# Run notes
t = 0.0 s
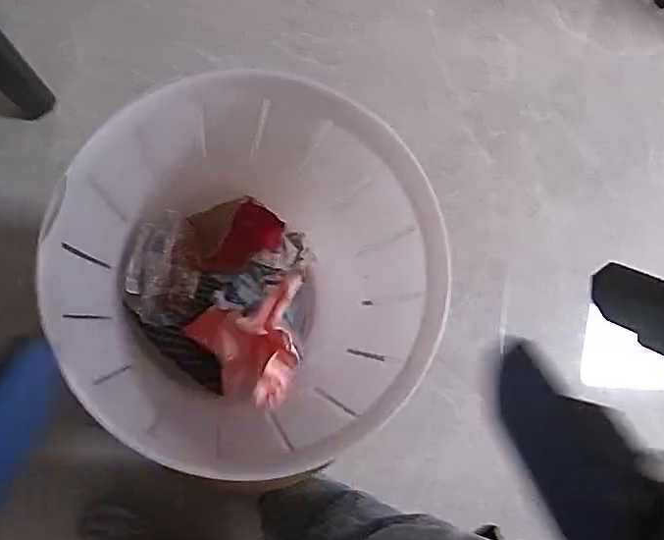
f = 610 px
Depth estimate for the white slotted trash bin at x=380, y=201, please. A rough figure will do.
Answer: 43 cm
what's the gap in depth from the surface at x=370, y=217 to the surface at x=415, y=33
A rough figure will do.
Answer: 52 cm
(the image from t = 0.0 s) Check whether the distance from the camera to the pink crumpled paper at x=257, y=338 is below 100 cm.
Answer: Yes
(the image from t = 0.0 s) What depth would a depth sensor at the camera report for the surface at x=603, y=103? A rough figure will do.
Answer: 106 cm
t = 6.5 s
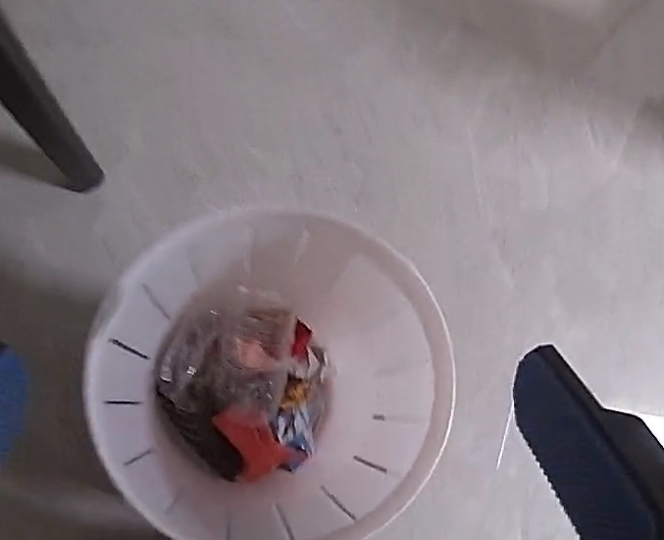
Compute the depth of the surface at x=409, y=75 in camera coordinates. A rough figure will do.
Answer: 108 cm
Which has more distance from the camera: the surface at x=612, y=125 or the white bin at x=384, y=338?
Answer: The surface at x=612, y=125
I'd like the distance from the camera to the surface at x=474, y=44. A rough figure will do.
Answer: 113 cm
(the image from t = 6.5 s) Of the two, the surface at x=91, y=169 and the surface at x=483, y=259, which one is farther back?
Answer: The surface at x=483, y=259
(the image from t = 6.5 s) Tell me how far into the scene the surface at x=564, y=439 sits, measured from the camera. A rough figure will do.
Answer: 10 cm
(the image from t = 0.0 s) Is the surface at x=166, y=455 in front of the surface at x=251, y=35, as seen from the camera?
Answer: Yes
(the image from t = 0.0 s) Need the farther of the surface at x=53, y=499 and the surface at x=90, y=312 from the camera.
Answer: The surface at x=53, y=499
